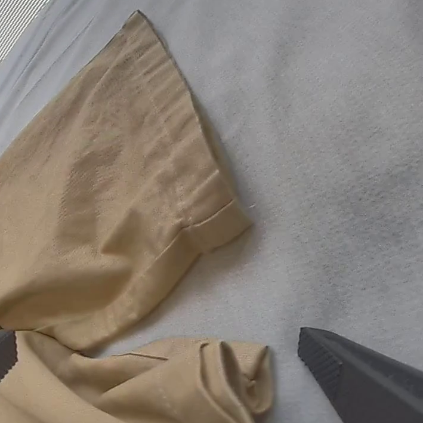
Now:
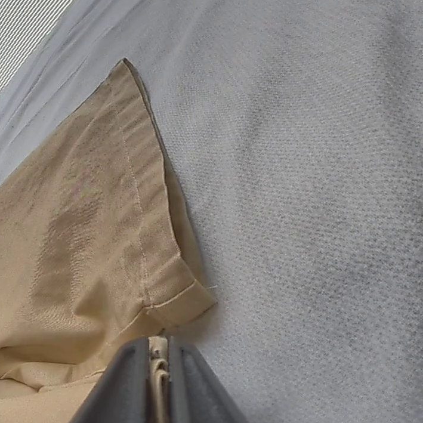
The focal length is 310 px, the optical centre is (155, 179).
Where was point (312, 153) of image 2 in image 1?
[342, 76]
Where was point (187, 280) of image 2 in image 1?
[226, 197]
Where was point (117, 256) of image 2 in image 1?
[149, 185]
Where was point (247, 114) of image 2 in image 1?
[273, 47]
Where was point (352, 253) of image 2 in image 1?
[389, 160]
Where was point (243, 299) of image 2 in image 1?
[283, 214]
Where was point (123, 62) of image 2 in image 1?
[137, 14]
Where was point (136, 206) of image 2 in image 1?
[164, 139]
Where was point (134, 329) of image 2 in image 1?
[170, 255]
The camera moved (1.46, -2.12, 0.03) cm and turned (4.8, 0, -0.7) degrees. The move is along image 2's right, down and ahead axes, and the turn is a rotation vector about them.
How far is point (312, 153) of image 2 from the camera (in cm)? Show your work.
In image 1: (342, 76)
Lens distortion: too large to triangulate
Estimated depth ≈ 11.2 cm
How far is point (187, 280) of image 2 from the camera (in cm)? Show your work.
In image 1: (226, 197)
Lens distortion: small
Corrected for the turn = (226, 197) rotated by (-4.8, 0, 0.7) degrees = (226, 224)
Disparity in y = 224 - 280 = -56 px
Pixels from centre = 224 - 179 = 45 px
Depth = (focal length * move down - pixels from centre * move ahead) / disparity = (310 * (-2.12) - 45 * 0.03) / (-56) = (-657.2 - 1.35) / (-56) = -658.55 / (-56) = 11.8 cm
